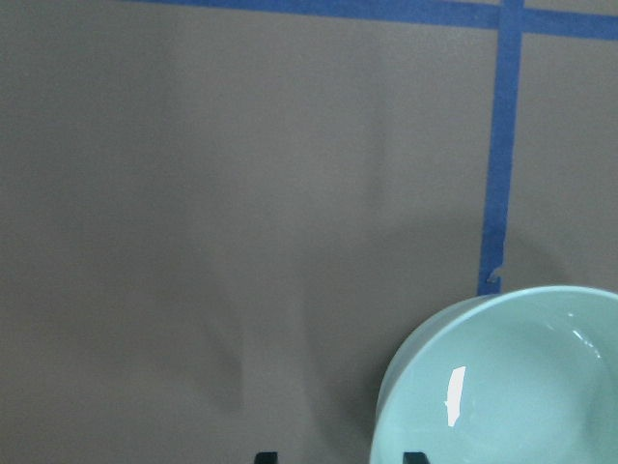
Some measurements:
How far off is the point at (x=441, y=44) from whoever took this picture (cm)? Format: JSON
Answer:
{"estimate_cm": 18.3}
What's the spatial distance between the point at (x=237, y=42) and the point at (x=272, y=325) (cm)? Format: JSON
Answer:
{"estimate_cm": 11.7}
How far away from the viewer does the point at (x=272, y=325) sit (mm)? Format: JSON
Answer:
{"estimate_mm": 188}
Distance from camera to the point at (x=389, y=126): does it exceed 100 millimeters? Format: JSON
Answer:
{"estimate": true}
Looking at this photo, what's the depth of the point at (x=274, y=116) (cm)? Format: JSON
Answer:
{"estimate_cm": 18.3}
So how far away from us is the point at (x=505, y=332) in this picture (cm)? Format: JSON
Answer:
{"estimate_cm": 18.9}
